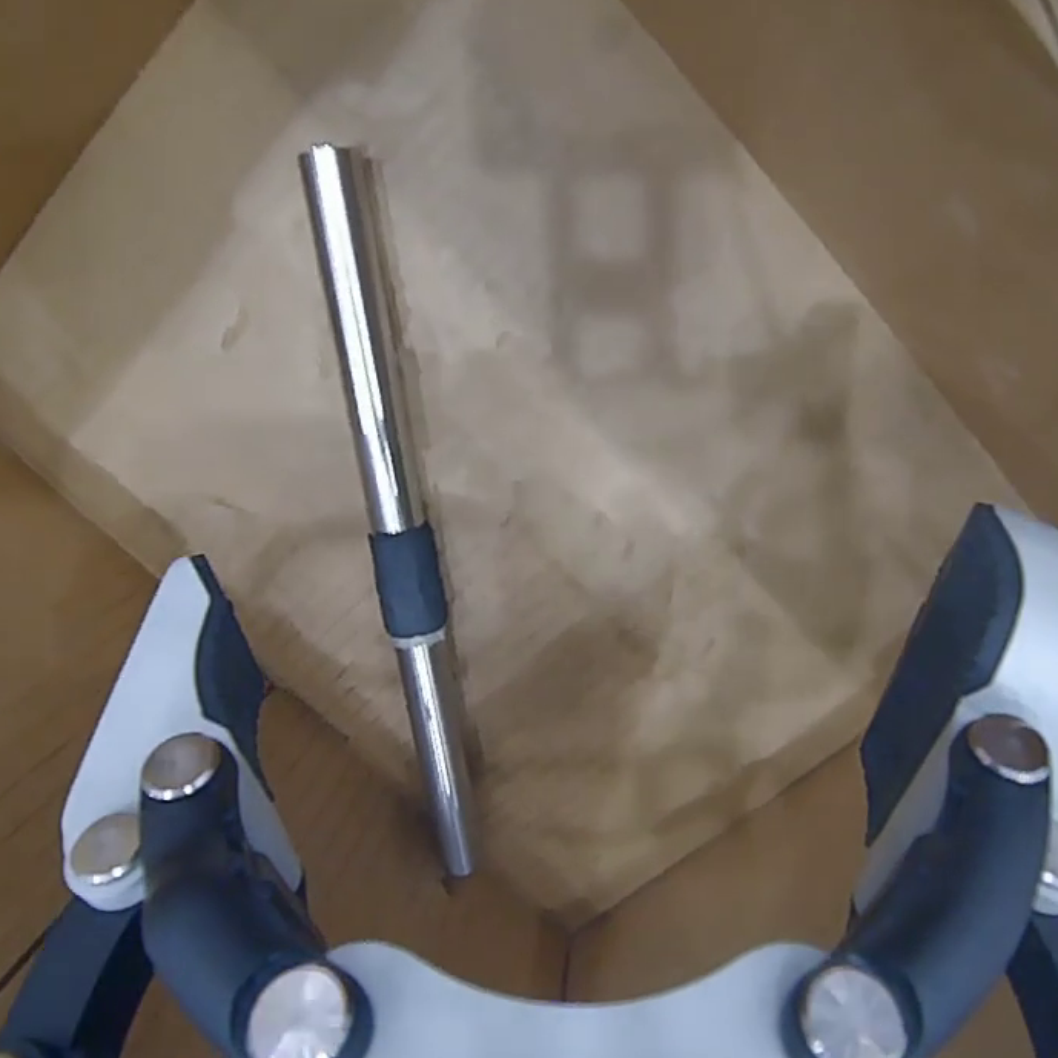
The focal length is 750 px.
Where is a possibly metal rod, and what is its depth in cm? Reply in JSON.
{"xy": [337, 177], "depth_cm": 18.0}
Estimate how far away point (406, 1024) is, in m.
0.061
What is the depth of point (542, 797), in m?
0.259
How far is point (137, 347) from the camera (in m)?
0.219
